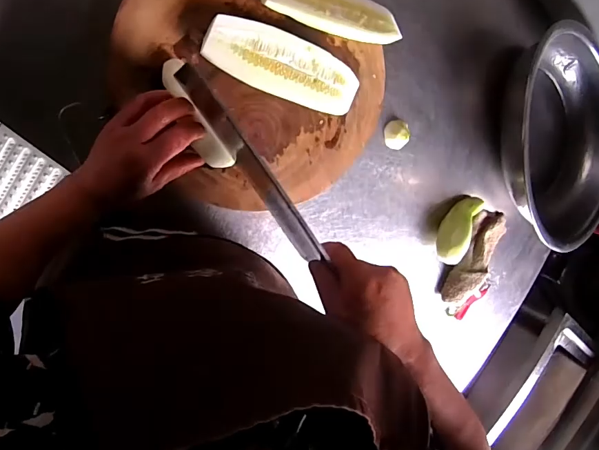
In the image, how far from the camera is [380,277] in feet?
1.145

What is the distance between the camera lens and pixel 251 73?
0.414 metres

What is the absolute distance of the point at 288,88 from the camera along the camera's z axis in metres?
0.432

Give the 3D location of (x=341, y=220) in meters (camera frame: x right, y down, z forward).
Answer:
(0.060, -0.006, 0.593)

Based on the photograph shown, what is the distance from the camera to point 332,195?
0.578 meters

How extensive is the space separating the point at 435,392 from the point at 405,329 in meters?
0.066

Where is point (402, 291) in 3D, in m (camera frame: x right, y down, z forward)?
(0.093, 0.059, 0.367)

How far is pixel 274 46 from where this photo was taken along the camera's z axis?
0.417 m

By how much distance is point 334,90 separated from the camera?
0.450 m

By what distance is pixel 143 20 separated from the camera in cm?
38.4

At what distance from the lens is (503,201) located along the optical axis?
74.1 centimetres

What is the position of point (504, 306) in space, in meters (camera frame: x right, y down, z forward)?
(0.457, 0.180, 0.838)

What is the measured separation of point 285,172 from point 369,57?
0.605 feet

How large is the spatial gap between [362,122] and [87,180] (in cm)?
33.3

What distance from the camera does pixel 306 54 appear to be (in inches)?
16.97
